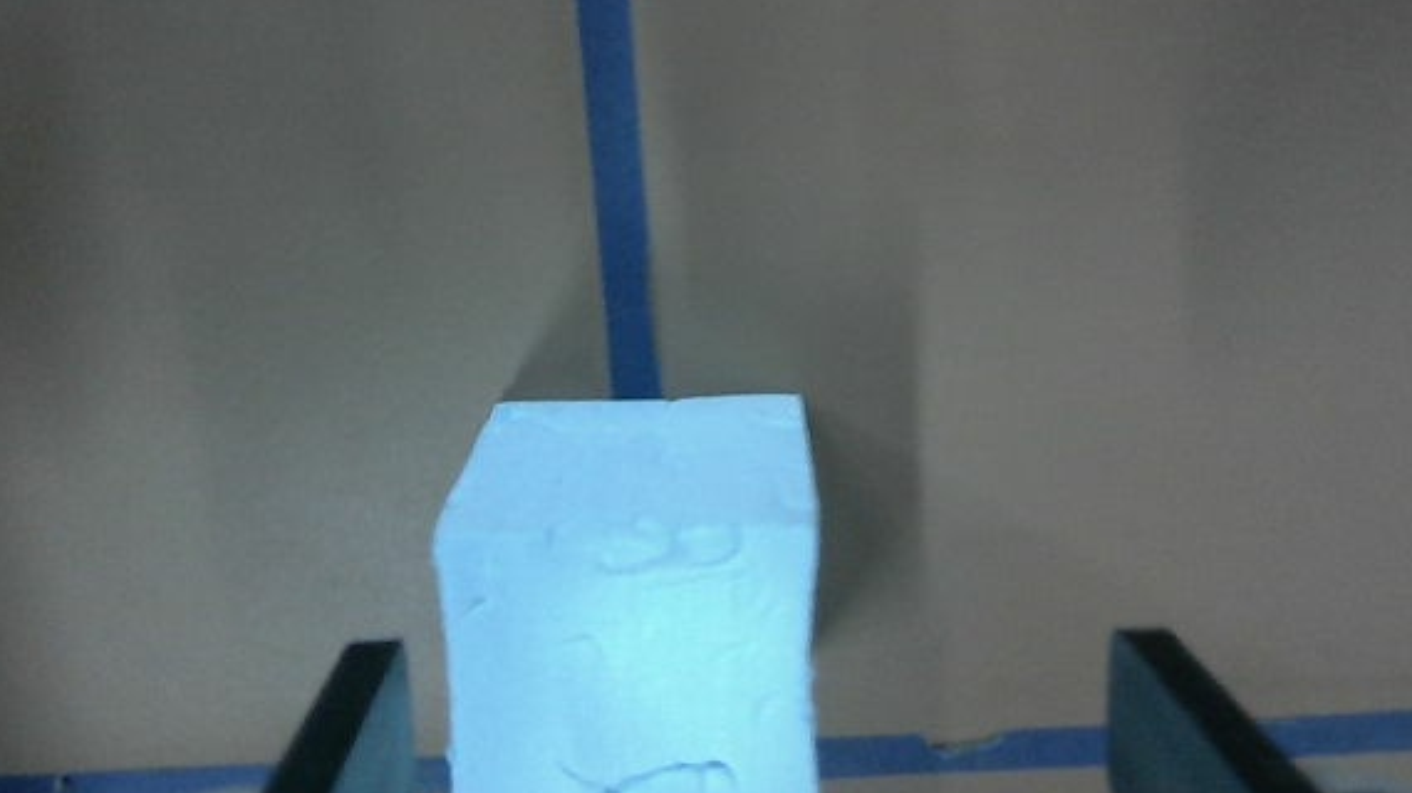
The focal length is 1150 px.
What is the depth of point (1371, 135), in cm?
21.0
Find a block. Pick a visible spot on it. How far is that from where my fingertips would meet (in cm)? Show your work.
Where the fingertips would meet: pixel (751, 660), depth ≈ 16.0 cm
Block: pixel (625, 543), depth ≈ 17.4 cm
Forward = object depth − fingertip depth = 17.4 − 16.0 = 1.4 cm
Right of the fingertips ≈ -1.8 cm
Down from the fingertips ≈ -1.3 cm
Total distance = √(forward² + right² + down²) = √(1.4² + (-1.8)² + (-1.3)²) = 2.6 cm
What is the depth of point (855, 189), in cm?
21.9
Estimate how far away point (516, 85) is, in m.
0.22
